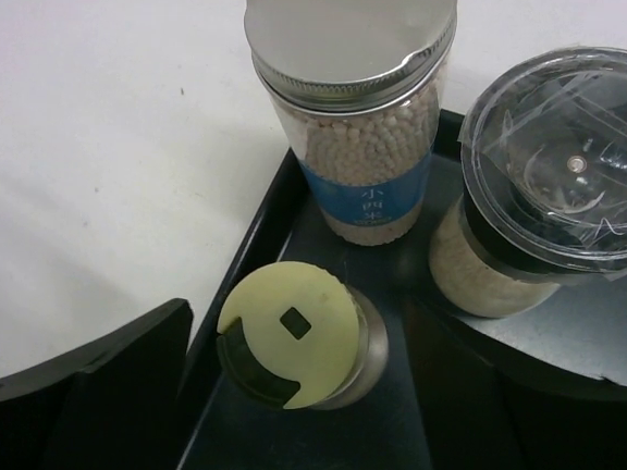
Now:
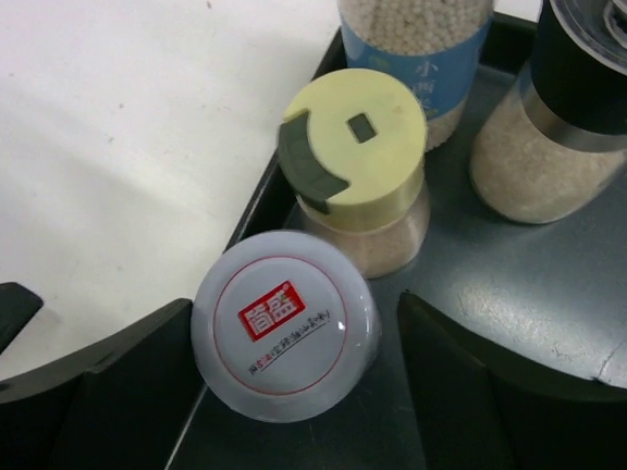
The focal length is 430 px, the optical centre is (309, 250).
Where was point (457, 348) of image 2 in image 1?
on the gripper
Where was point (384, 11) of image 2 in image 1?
[324, 156]
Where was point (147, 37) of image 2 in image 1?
[123, 122]
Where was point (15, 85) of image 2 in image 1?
out of view
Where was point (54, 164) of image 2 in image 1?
[31, 247]
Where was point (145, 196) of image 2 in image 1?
[117, 281]
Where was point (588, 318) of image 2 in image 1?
hidden
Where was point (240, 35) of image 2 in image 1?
[211, 122]
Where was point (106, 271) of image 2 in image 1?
hidden
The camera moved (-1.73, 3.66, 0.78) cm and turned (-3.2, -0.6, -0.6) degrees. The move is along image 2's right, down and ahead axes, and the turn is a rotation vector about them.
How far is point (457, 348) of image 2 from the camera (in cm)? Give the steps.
Match in image 1: it moves with the camera, so can't triangulate
Depth by eye ≈ 9.3 cm
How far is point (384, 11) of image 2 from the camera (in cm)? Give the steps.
Match in image 1: (324, 156)
Lens distortion: small
Corrected for the turn = (324, 156) rotated by (3.2, 0.6, 0.6) degrees = (330, 131)
Shift in y = 131 − 11 = 120 px
Pixels from centre = 131 − 250 = -119 px
Depth = (focal length × move down − pixels from centre × move ahead) / shift = (430 × 3.66 − (-119) × 0.78) / 120 = (1573.8 − (-92.82)) / 120 = 1666.62 / 120 = 13.9 cm
